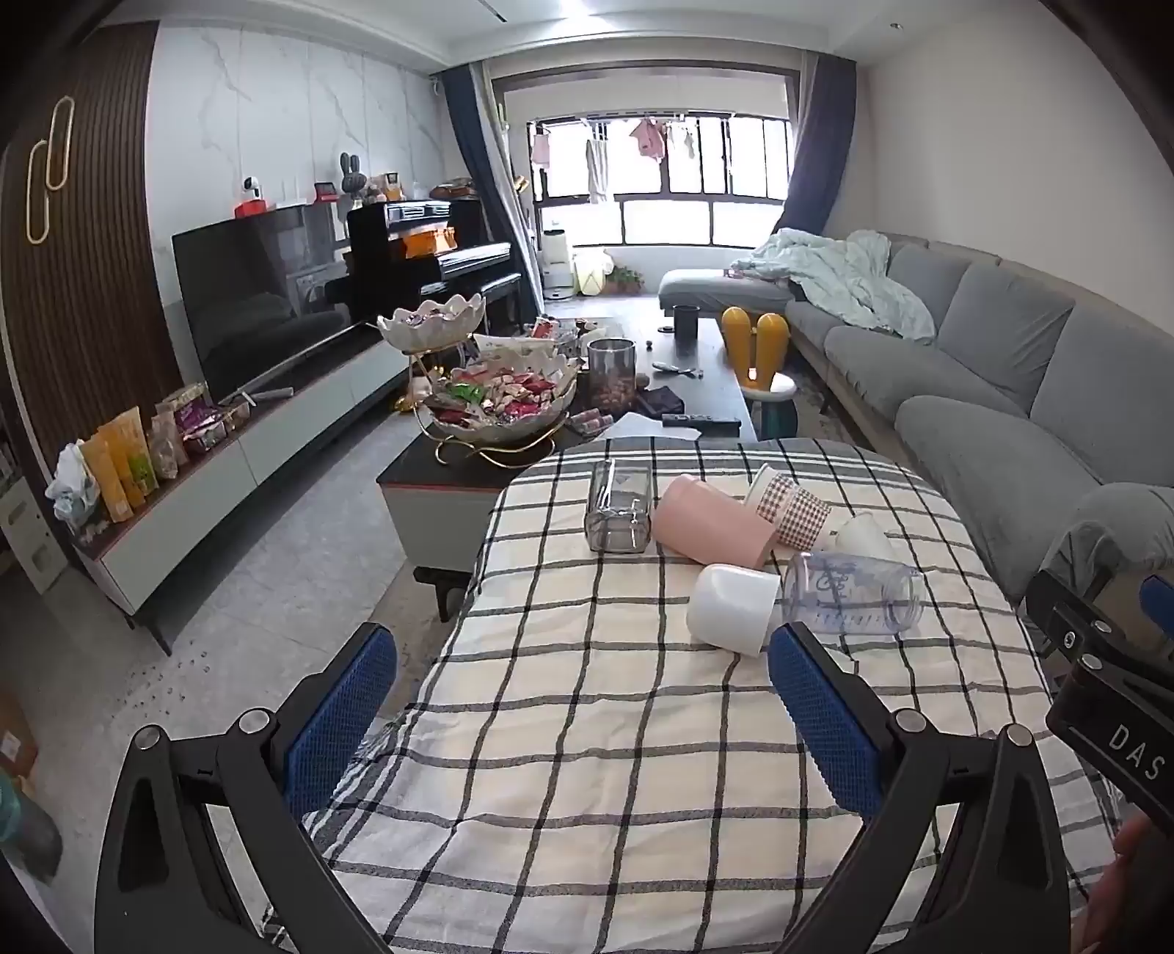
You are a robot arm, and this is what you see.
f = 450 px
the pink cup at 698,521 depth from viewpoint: 40 centimetres
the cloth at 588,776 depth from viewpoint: 26 centimetres
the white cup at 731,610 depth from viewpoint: 31 centimetres
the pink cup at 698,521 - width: 7 centimetres
